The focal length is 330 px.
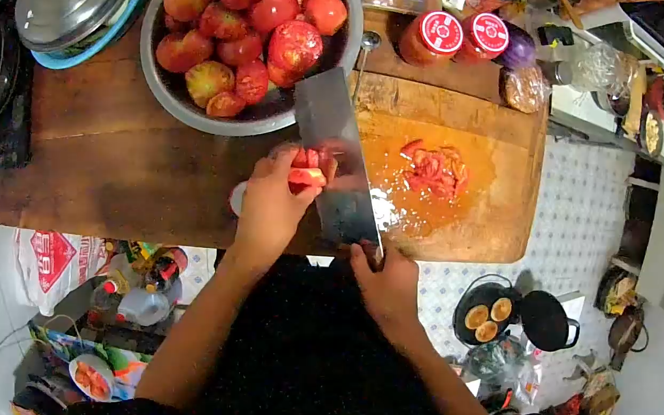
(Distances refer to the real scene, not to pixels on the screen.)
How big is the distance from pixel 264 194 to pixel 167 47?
0.295 metres

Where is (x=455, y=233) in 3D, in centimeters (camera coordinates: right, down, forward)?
(22.9, 4.7, 57.9)

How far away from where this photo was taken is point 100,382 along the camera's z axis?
729 mm

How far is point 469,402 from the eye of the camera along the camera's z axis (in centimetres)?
32.3

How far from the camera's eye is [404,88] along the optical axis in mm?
523

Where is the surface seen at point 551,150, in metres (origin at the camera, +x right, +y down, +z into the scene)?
(1.034, -0.283, 1.288)

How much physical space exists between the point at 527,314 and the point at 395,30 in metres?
1.431

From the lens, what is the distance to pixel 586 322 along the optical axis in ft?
5.174

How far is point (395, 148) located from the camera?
54.4 centimetres

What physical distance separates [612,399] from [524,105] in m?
2.614

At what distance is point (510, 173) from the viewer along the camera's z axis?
571 mm

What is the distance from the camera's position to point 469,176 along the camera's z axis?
563mm

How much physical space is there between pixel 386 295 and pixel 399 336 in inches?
2.04

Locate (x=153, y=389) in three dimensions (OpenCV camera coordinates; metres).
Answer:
(-0.187, 0.186, 0.266)

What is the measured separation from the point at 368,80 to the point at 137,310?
1.106 meters

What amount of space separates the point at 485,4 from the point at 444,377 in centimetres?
60.8

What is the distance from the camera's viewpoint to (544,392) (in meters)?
1.661

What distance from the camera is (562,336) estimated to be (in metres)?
1.120
